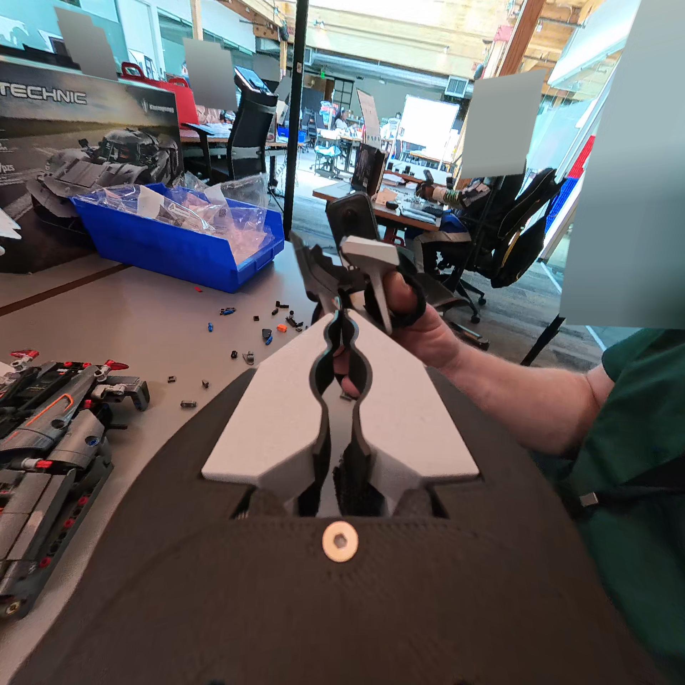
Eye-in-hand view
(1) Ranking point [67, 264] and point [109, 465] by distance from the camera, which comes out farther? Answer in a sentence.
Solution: Point [67, 264] sits farther back.
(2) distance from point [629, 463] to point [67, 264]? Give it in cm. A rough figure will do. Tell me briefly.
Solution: Just about 79cm.
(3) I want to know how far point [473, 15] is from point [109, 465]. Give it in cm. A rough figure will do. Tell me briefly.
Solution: Somewhere around 725cm.
